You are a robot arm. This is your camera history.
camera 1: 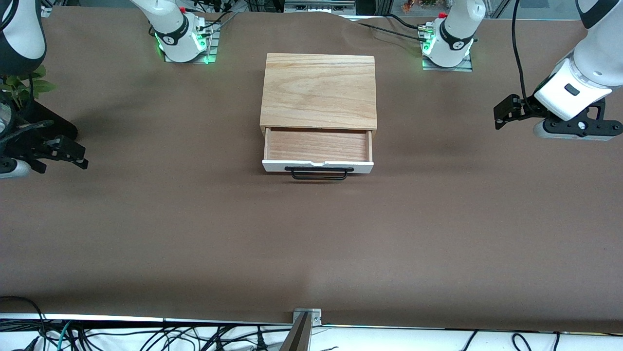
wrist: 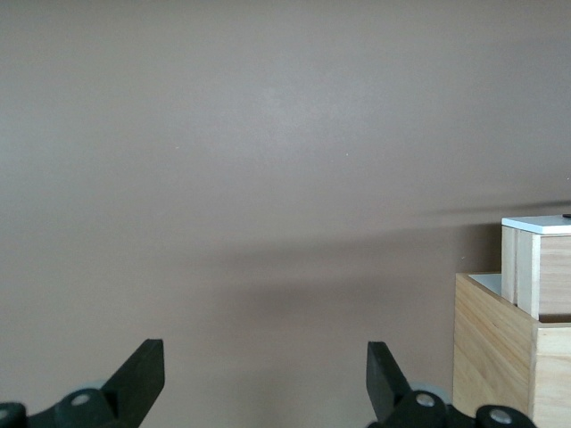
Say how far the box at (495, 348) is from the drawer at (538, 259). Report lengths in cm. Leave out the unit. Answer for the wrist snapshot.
14.8

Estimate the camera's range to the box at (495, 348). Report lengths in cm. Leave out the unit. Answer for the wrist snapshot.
46.2

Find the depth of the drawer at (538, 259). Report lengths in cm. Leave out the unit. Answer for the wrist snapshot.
38.9

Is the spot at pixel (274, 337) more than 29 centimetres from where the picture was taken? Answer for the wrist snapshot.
Yes.

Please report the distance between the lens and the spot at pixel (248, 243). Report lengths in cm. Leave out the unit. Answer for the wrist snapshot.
57.9

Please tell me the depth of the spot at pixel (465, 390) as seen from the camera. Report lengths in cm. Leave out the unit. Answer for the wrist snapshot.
55.1

